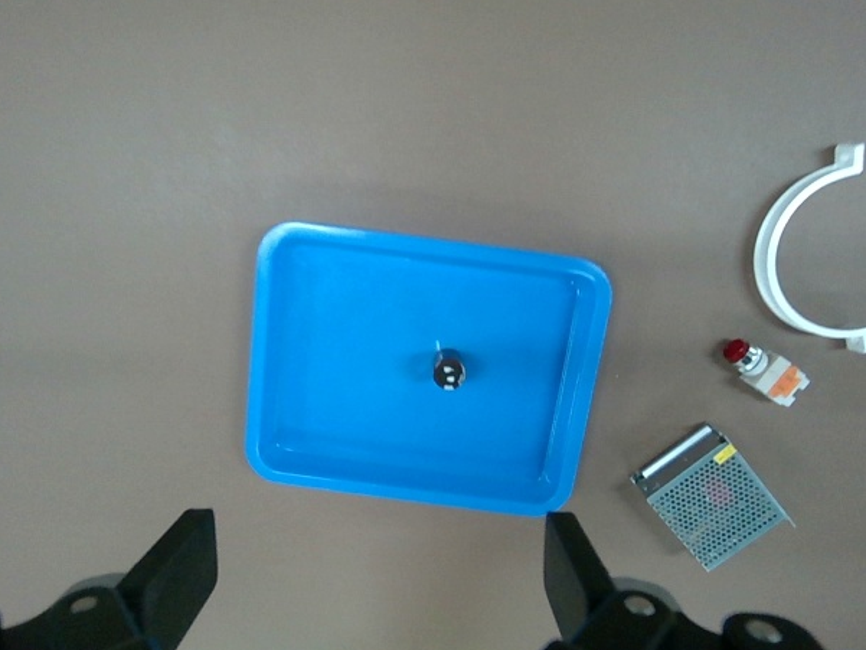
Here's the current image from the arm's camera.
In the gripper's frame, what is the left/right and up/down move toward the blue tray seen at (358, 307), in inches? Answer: Go 1.9in left and 2.0in up.
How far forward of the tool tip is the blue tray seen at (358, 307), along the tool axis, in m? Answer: About 0.400m, forward only.
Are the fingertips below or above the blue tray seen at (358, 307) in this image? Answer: In the image, the fingertips are below the blue tray seen at (358, 307).
